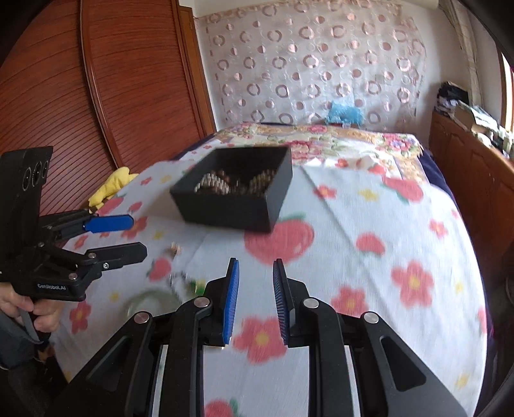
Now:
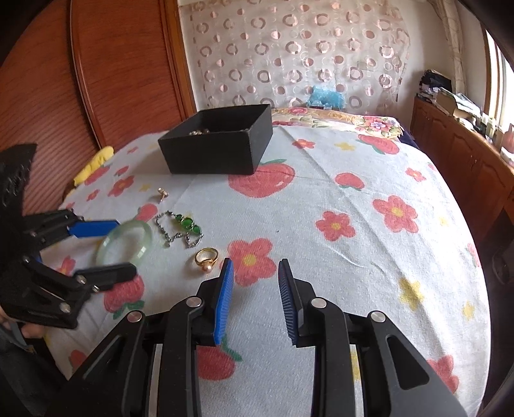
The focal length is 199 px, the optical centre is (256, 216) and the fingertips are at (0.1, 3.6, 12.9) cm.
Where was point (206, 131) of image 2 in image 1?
[221, 173]
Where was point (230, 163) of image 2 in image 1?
[246, 222]
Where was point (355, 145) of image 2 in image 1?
[378, 193]
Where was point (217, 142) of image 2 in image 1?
[232, 203]
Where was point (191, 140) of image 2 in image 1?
[206, 197]
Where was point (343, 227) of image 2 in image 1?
[358, 304]
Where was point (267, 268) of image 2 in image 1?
[278, 348]
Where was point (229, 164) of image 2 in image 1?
[246, 223]
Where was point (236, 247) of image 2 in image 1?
[250, 323]
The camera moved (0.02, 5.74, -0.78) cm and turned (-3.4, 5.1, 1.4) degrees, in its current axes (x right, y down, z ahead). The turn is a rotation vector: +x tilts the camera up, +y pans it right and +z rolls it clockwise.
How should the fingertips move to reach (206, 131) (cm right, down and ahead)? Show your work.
In image 1: (221, 173)
Lens distortion: too large to triangulate
Depth by eye ≈ 29.8 cm
Right of the camera ≈ -8.3 cm
Down from the camera ≈ -14.1 cm
Offset = (right, down, depth) − fingertips = (-8.3, -14.1, 29.8) − (0.1, 3.6, 12.9) = (-8.4, -17.7, 16.9) cm
Between the fingers? no
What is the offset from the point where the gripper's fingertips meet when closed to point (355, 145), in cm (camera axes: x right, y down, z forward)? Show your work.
In image 1: (378, 193)
Lens distortion: too large to triangulate
Depth by eye ≈ 27.1 cm
Right of the camera ≈ 15.6 cm
Down from the camera ≈ -11.2 cm
Offset = (right, down, depth) − fingertips = (15.6, -11.2, 27.1) − (0.1, 3.6, 12.9) = (15.5, -14.8, 14.2) cm
Between the fingers? no
